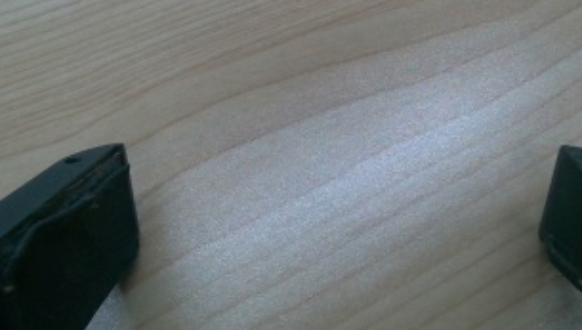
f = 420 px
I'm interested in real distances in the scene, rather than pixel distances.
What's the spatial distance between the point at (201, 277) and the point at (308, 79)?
2.9 inches

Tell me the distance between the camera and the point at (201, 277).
4.8 inches

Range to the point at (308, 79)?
5.6 inches

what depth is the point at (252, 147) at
5.3 inches

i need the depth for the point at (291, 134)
5.4 inches

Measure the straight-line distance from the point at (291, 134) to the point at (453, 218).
2.3 inches

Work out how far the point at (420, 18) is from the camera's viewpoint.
5.9 inches

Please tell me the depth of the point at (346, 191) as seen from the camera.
5.1 inches

